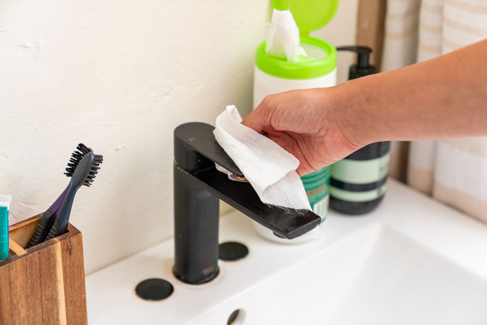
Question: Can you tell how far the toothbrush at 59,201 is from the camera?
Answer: I'd estimate 71.0 cm.

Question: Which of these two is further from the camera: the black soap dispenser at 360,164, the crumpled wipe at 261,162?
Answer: The black soap dispenser is the farther one.

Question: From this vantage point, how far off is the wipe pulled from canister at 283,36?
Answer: It's roughly 80.8 cm from the lens.

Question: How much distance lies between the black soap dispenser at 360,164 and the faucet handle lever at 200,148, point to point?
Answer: I get 25.9 cm.

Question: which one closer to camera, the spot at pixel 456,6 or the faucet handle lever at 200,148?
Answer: It's the faucet handle lever at 200,148.

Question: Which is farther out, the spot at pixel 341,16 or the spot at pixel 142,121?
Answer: The spot at pixel 341,16 is the more distant one.

